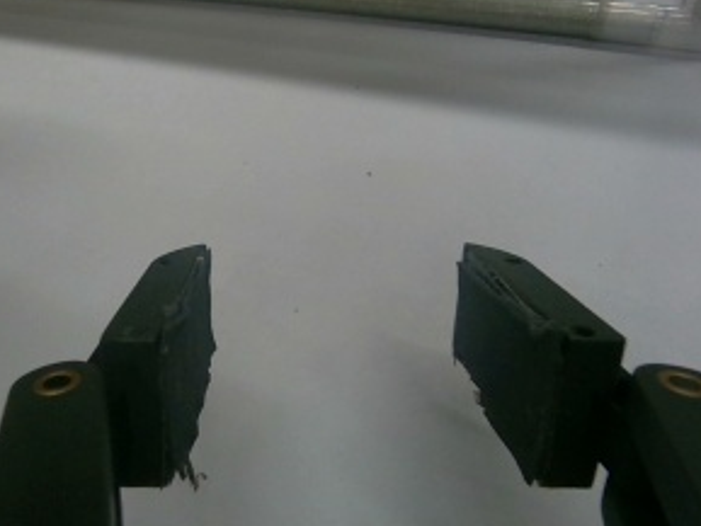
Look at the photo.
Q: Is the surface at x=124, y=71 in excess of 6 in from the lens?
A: yes
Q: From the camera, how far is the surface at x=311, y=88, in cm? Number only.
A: 18.9
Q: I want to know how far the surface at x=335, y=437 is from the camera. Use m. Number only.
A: 0.124
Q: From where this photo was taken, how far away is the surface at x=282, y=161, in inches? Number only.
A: 6.8
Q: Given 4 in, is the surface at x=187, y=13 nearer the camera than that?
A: no
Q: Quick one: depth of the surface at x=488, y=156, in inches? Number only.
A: 6.4
